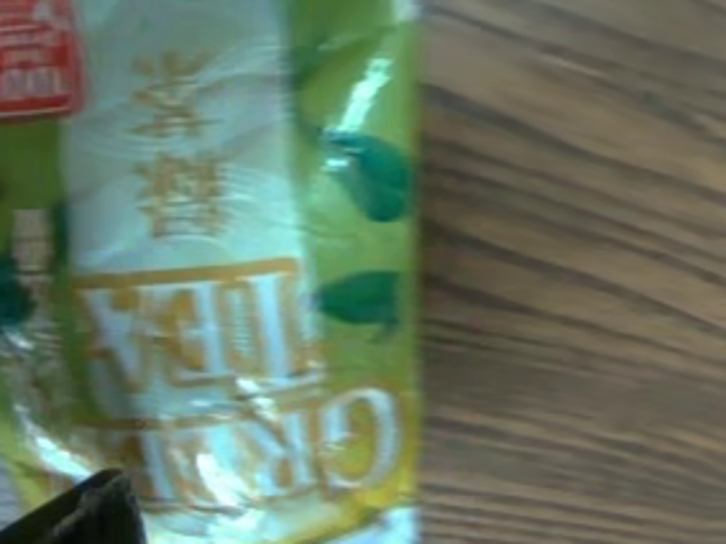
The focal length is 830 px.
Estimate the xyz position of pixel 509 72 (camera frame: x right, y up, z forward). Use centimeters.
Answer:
(2.4, 3.3, 13.3)

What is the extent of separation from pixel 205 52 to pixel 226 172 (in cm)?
1.3

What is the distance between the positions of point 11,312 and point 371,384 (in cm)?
4.1

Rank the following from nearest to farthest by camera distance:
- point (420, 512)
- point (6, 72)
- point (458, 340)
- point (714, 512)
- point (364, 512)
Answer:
point (6, 72), point (364, 512), point (458, 340), point (420, 512), point (714, 512)

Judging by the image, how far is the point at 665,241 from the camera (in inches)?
6.12

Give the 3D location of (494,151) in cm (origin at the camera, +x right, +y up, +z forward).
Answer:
(2.3, 2.1, 14.0)

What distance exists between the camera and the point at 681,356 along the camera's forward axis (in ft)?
0.562

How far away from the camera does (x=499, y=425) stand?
17.1 cm

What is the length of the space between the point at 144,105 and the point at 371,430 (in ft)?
0.157

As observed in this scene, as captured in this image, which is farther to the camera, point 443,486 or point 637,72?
point 443,486

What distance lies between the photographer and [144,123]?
9.1 centimetres

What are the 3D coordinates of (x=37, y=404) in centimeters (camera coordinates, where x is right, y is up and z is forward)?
(-3.6, -1.5, 10.1)

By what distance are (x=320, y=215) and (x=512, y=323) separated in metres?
0.074

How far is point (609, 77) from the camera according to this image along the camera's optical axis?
13.6 centimetres

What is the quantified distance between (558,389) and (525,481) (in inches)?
0.96

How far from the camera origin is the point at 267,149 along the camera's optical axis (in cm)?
9.1

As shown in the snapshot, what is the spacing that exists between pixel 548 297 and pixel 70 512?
96 mm

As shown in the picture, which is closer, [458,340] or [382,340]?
[382,340]

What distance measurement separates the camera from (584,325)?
16.2cm

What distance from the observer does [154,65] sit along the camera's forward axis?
9.0 cm

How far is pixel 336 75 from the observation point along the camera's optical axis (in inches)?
3.54

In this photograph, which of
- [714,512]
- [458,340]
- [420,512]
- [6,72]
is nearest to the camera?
[6,72]
